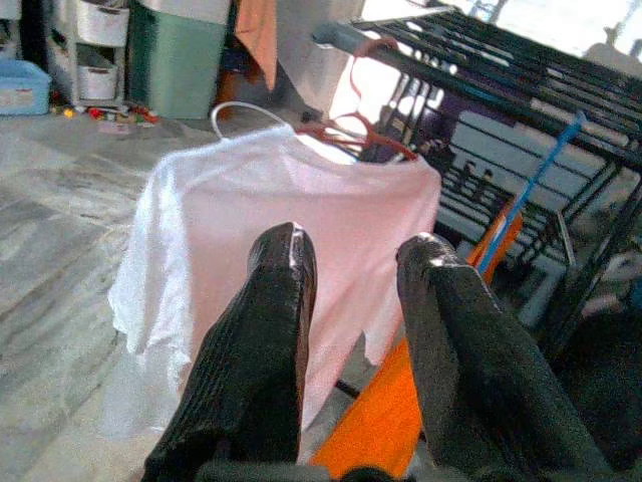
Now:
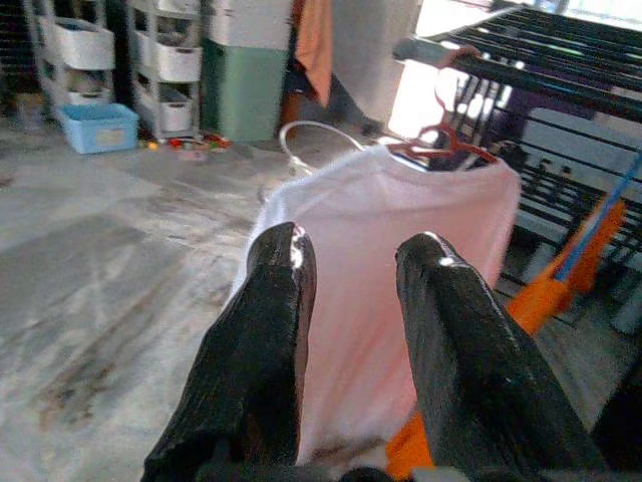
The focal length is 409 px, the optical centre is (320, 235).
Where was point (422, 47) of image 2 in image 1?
[343, 33]
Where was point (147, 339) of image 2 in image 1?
[45, 328]
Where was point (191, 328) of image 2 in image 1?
[99, 316]
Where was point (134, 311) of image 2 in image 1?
[32, 297]
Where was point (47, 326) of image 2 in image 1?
out of view
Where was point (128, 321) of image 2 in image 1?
[24, 308]
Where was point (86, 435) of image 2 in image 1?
out of view
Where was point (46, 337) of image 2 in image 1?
out of view
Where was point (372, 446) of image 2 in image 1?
hidden
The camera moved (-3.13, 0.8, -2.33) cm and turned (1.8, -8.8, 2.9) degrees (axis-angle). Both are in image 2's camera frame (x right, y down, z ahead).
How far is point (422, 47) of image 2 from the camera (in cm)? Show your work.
Match in image 1: (343, 33)
Lens distortion: small
Corrected for the turn = (343, 33) rotated by (-1.8, 8.8, -2.9) degrees = (396, 43)
Disparity in x = 396 - 422 = -26 px
Pixels from centre = 396 - 320 = 76 px
Depth = (focal length * move right - pixels from centre * move ahead) / disparity = (409 * (-3.13) - 76 * (-2.33)) / (-26) = (-1280.17 - (-177.08)) / (-26) = -1103.09 / (-26) = 42.4 cm
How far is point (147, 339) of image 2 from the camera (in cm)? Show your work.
Match in image 1: (45, 328)
Lens distortion: small
Corrected for the turn = (45, 328) rotated by (-1.8, 8.8, -2.9) degrees = (131, 345)
Disparity in x = 131 - 147 = -16 px
Pixels from centre = 131 - 320 = -189 px
Depth = (focal length * move right - pixels from centre * move ahead) / disparity = (409 * (-3.13) - (-189) * (-2.33)) / (-16) = (-1280.17 - 440.37) / (-16) = -1720.54 / (-16) = 107.5 cm
